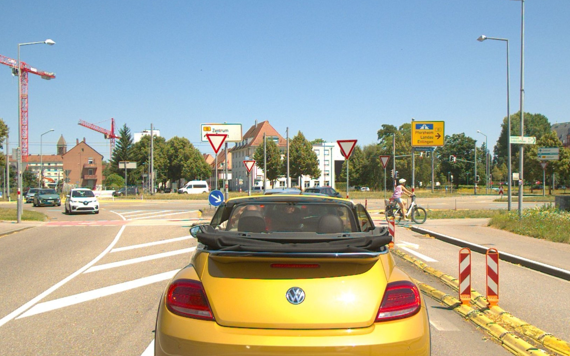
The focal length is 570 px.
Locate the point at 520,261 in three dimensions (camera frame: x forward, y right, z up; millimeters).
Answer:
(11998, 5019, -1694)

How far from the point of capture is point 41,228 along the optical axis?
24.2m

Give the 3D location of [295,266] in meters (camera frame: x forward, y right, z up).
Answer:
(3.52, 0.07, -0.53)

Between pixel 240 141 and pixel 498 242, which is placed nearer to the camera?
pixel 498 242

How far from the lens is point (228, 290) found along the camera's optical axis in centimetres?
337

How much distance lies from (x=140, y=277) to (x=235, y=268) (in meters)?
6.77

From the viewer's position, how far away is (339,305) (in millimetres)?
3268

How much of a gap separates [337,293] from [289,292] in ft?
0.93

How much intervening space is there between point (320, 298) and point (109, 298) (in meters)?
5.38

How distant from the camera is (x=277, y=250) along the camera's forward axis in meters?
3.60

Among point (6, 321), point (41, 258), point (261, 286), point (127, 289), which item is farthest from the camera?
point (41, 258)

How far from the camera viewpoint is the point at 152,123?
233ft

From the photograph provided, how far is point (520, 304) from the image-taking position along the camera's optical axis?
7.56m

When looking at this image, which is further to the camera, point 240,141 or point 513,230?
point 240,141

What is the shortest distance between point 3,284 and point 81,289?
171 centimetres

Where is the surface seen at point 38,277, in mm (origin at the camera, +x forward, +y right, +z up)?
(10190, -4393, -1684)

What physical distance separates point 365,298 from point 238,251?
848 millimetres

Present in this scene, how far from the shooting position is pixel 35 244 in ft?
55.5

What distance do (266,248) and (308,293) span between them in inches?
16.6

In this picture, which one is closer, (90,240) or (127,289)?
(127,289)

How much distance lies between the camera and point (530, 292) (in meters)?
8.44

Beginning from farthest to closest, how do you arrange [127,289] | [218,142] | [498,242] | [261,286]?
1. [218,142]
2. [498,242]
3. [127,289]
4. [261,286]

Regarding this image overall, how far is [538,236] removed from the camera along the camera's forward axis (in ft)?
52.2
